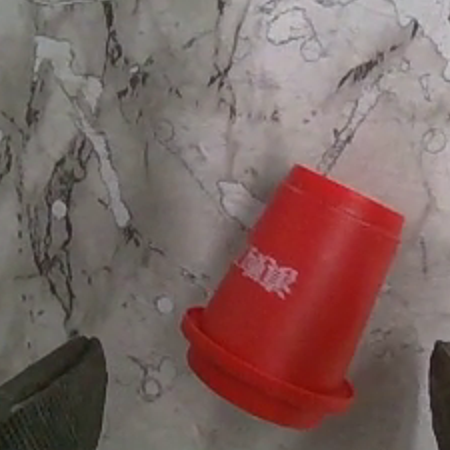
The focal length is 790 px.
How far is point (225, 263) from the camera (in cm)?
17.3
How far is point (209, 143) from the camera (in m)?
0.169
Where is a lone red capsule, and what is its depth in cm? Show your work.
Position in the image: (295, 305)
Endpoints: (244, 408), (349, 188)
Size in pixels = sqrt((349 - 244)^2 + (408 - 188)^2) = 244 px
Real size: about 4.3 cm
Distance from the camera = focal length * real size / size in pixels = 790 * 4.3 / 244 = 13.9 cm
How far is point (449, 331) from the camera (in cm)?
16.0
